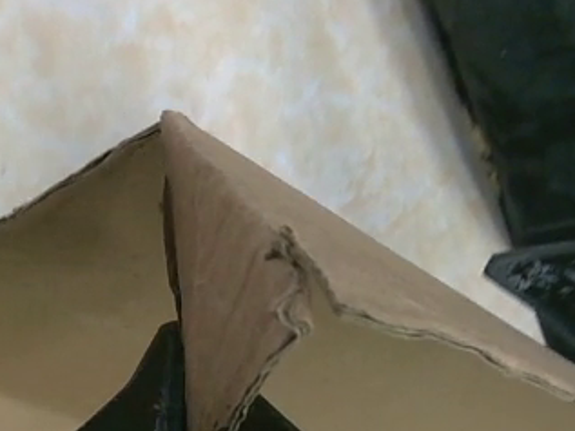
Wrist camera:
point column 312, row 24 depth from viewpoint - 58cm
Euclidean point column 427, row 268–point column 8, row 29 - 39cm
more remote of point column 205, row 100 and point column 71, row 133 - point column 205, row 100
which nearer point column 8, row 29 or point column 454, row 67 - point column 8, row 29
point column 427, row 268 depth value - 62cm
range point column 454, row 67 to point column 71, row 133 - 41cm
